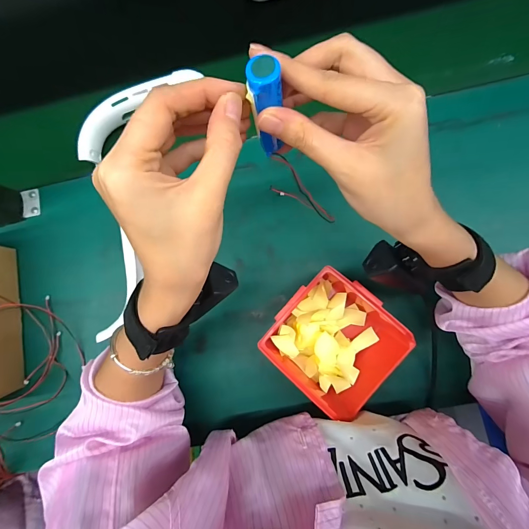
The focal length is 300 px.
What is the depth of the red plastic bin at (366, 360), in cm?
35.6
